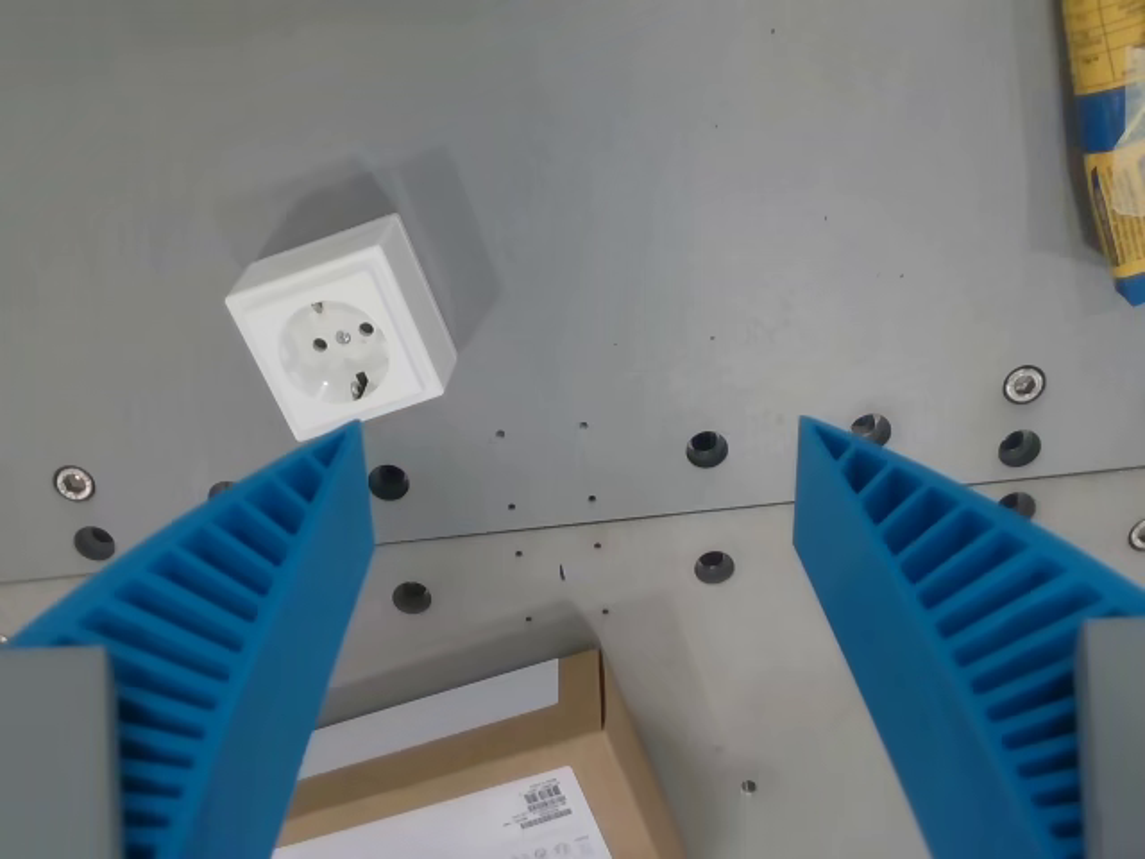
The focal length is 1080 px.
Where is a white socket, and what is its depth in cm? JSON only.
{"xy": [335, 314], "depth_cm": 40.1}
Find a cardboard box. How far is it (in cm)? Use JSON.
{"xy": [523, 765], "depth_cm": 46.2}
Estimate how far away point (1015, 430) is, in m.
0.467
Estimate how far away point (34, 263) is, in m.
0.430
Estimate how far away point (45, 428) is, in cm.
46.2
